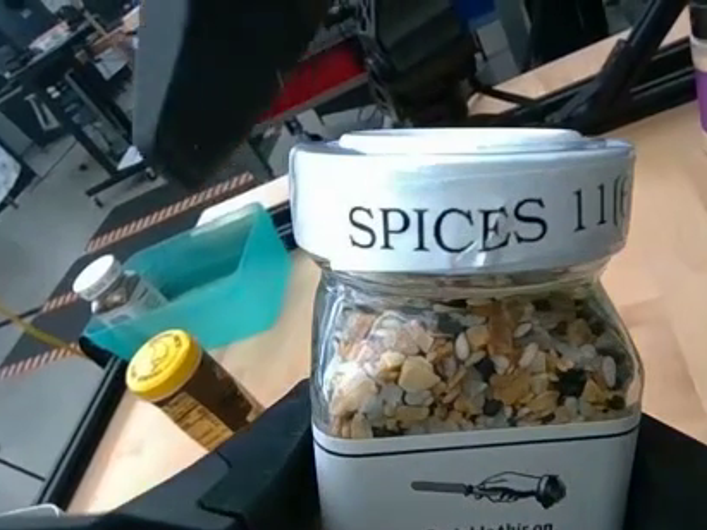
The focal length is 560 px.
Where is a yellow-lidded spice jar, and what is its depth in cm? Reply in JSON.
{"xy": [178, 377], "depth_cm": 34.0}
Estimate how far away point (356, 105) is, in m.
2.866
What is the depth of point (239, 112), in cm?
8.8
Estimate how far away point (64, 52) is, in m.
3.523
